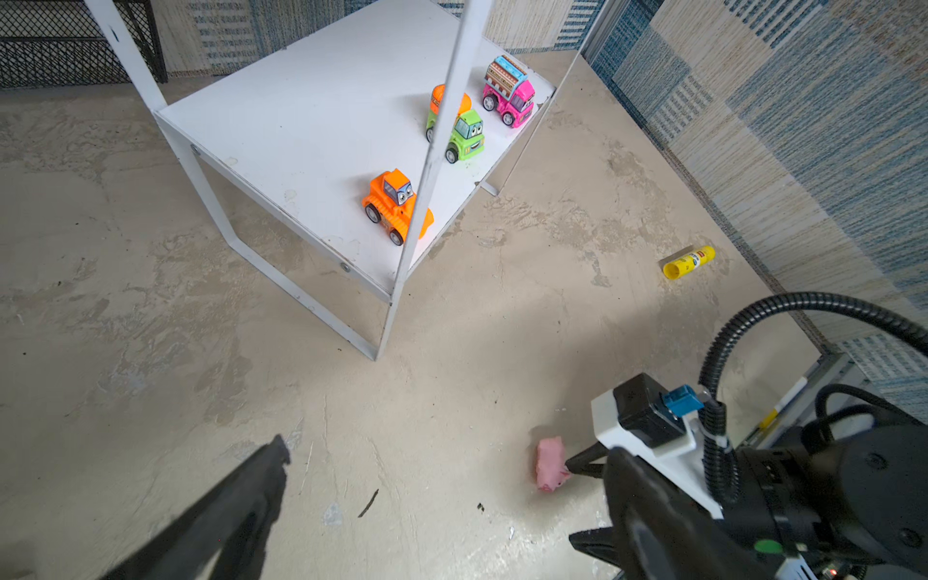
How far away is the pink car @ (x=507, y=91) from the hand's fingertips?
Options: 7.8in | 11.1in
11.1in

Give me the fingertip distance to the orange car @ (x=388, y=204).
Options: 3.1in | 6.0in
6.0in

